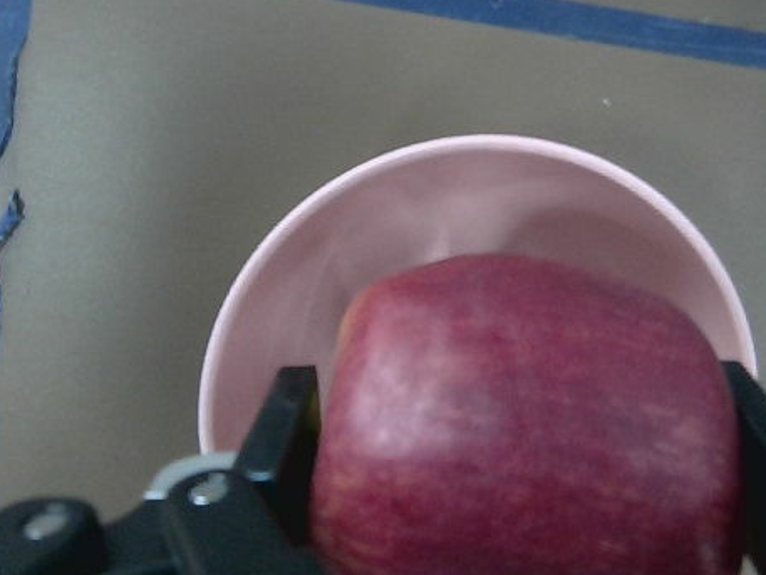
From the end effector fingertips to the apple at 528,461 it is 5.0 cm.
